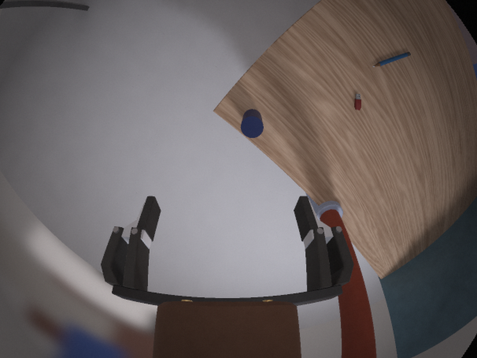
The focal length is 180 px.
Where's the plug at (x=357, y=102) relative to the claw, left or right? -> From what I can see, right.
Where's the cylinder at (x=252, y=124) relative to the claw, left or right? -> From what I can see, right.
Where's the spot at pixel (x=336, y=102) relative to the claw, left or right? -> From what I can see, right.
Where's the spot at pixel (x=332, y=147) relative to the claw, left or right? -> From what I can see, right.
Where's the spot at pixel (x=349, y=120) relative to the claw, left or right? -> From what I can see, right.
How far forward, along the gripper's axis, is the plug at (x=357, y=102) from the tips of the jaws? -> 25.2 centimetres forward.
